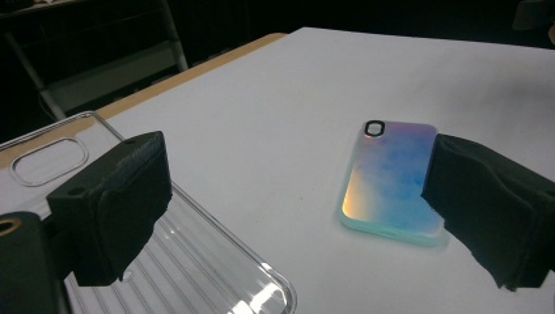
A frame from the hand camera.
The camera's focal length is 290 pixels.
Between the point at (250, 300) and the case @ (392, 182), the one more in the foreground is the point at (250, 300).
